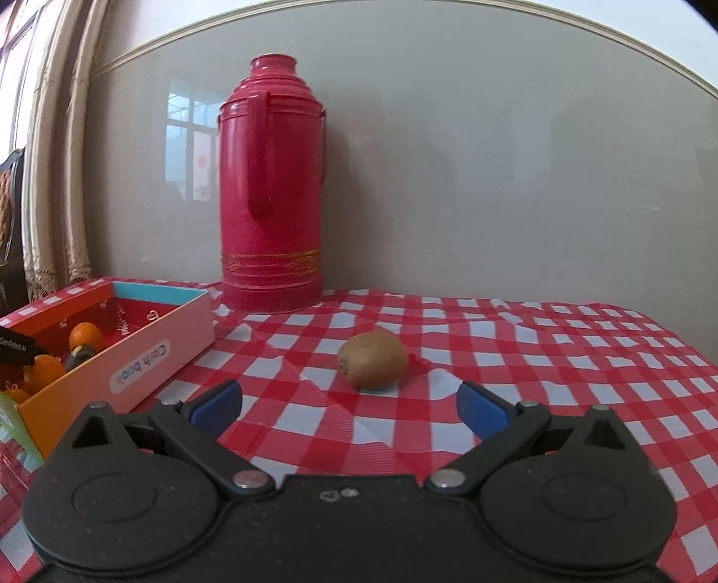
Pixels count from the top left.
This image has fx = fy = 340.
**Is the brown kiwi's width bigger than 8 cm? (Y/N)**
N.

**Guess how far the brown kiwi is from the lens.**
About 25.2 cm.

